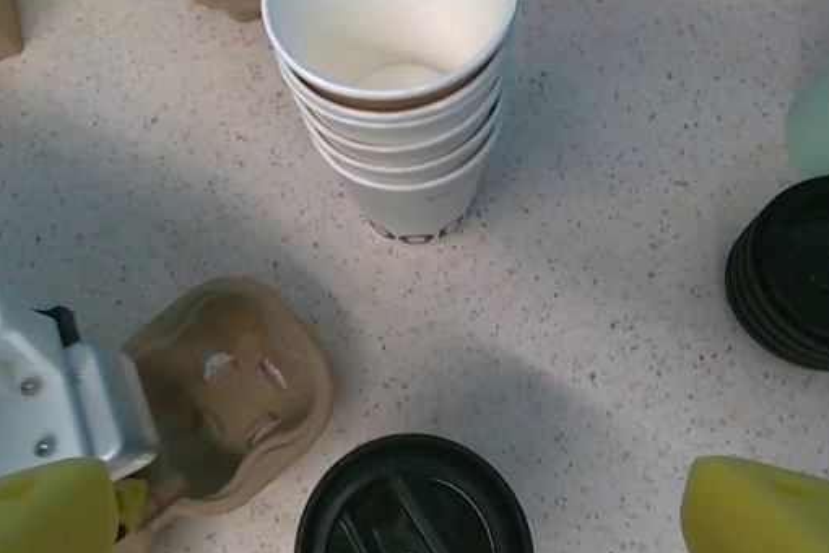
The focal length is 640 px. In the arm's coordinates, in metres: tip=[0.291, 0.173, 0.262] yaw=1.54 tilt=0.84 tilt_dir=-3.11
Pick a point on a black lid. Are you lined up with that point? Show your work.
Black lid: at (412, 545)
Spot straight below the gripper: (425, 496)
Error right in the picture ≈ -0.005 m
Error up in the picture ≈ -0.017 m
Picture right, in the arm's axes = (cos(yaw), sin(yaw)) = (cos(1.54), sin(1.54)) = (0.031, 1.000)
Picture up, in the arm's axes = (-sin(yaw), cos(yaw)) = (-1.000, 0.031)
Move = error right × picture right + error up × picture up = -0.005 × (0.031, 1.000) + (-0.017) × (-1.000, 0.031) = (0.017, -0.006) m
Goal = tip + move = (0.291, 0.173) + (0.017, -0.006) = (0.308, 0.167) m
Length of the move = √(0.017² + (-0.006)²) = 0.018 m
Lined up (within 0.02 m)? 0.018 < 0.02, so yes
